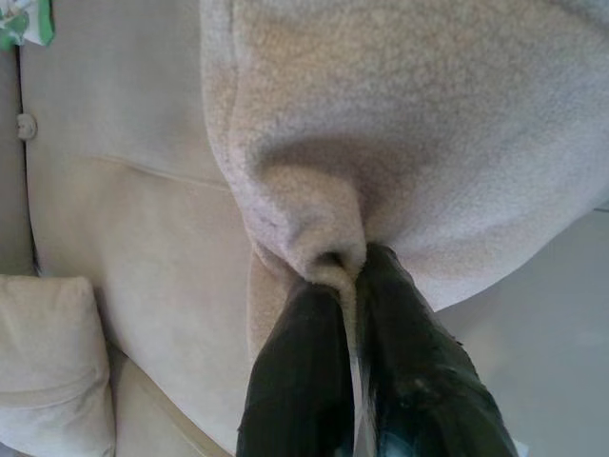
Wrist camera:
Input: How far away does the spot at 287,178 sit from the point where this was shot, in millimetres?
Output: 67 mm
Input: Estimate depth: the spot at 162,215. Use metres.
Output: 0.367 m
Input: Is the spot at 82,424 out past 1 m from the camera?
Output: No
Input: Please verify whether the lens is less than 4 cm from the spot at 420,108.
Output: No
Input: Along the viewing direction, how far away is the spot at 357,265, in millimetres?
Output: 74 mm
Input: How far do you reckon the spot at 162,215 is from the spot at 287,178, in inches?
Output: 12.9 in
